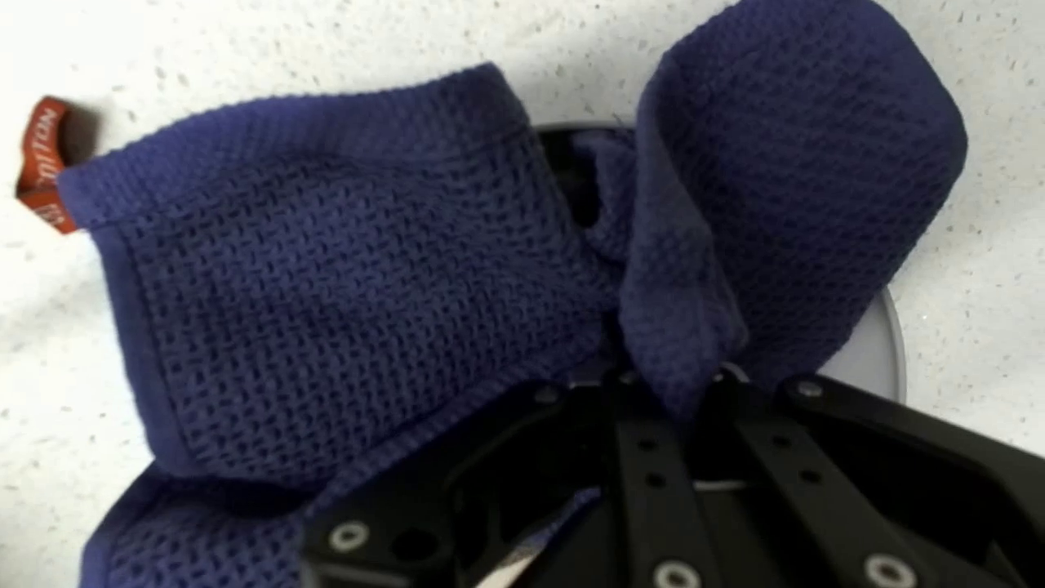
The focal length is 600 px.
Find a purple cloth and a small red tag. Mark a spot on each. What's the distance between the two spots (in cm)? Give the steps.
Purple cloth: pixel (367, 302), depth ≈ 14.0 cm
Small red tag: pixel (43, 147), depth ≈ 15.5 cm
Offset across the image ≈ 9.7 cm
Depth offset = 15.5 - 14.0 = 1.5 cm
Distance = √(offset across the image² + depth offset²) = √(9.7² + 1.5²) = 9.8 cm
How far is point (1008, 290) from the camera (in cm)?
24.9
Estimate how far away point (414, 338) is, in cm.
14.2
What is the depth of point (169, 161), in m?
0.131
